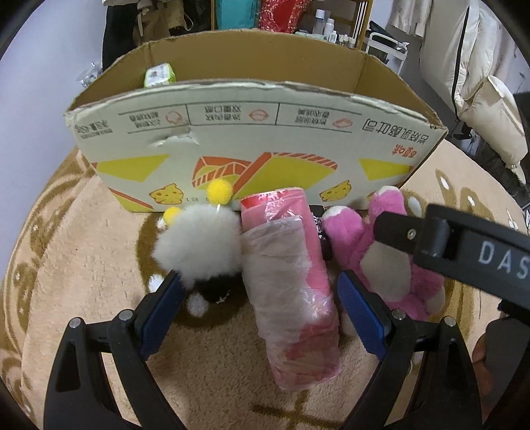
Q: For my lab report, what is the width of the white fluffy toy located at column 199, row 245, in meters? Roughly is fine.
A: 0.04 meters
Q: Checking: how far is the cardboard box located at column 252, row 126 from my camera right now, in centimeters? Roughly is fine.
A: 9 centimeters
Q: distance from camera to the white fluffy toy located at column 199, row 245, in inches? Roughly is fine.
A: 4 inches
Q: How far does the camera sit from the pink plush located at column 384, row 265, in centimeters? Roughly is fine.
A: 11 centimeters
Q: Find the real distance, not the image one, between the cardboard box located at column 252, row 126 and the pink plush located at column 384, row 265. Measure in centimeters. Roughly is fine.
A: 11 centimeters
